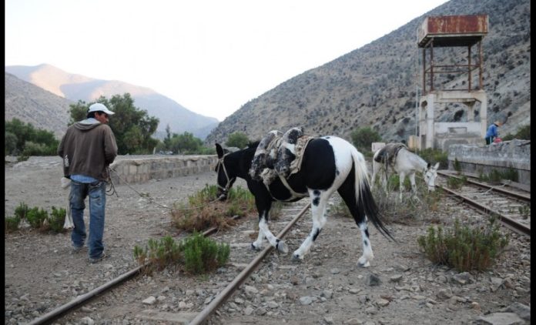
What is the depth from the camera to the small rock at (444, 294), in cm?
448.4
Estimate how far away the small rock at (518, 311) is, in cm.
381.1
